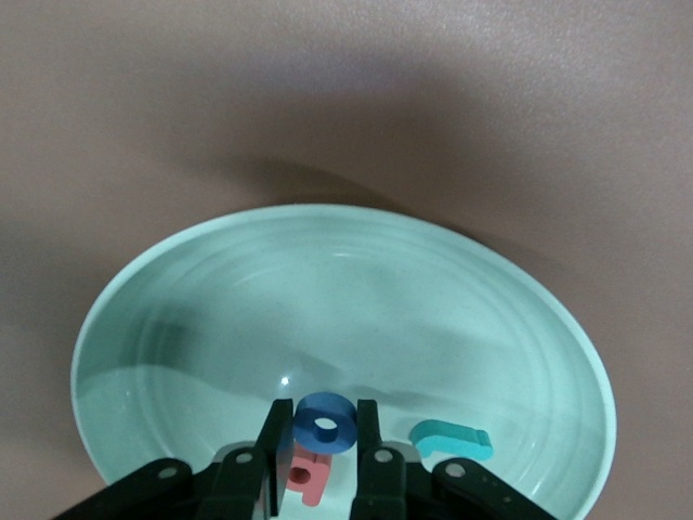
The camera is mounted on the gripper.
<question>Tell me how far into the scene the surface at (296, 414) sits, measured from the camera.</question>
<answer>Around 6.0 in.</answer>
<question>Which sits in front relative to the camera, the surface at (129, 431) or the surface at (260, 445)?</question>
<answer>The surface at (260, 445) is closer to the camera.</answer>
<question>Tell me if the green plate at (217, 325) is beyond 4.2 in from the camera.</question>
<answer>Yes.</answer>
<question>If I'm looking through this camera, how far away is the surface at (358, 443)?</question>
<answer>Approximately 5.0 in.</answer>
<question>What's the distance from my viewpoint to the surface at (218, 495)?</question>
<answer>3.7 in.</answer>
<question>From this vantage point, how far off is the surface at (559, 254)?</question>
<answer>Its depth is about 5.5 in.</answer>
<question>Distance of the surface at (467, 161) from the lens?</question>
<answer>Approximately 5.1 in.</answer>
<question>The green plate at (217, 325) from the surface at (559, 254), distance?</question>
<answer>Roughly 4.9 in.</answer>
